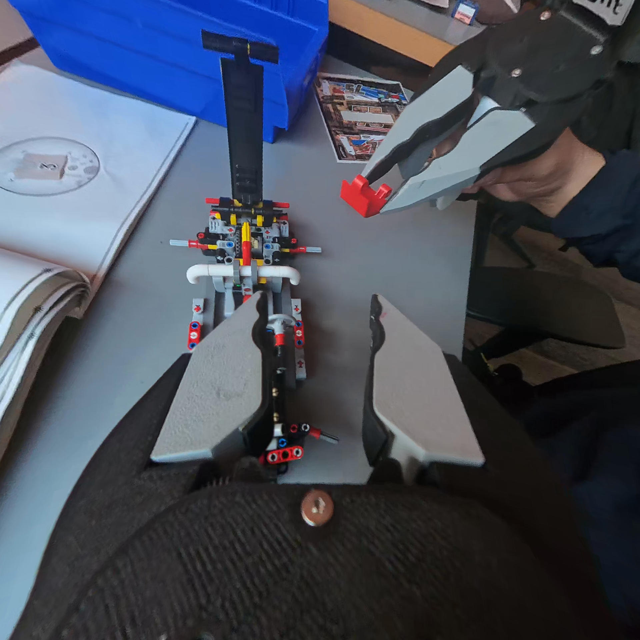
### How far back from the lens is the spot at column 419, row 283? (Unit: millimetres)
292 mm.

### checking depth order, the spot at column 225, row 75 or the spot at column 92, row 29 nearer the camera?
The spot at column 225, row 75.

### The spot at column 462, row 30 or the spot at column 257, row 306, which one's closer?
The spot at column 257, row 306.

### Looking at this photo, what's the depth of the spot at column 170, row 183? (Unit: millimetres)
282 mm.

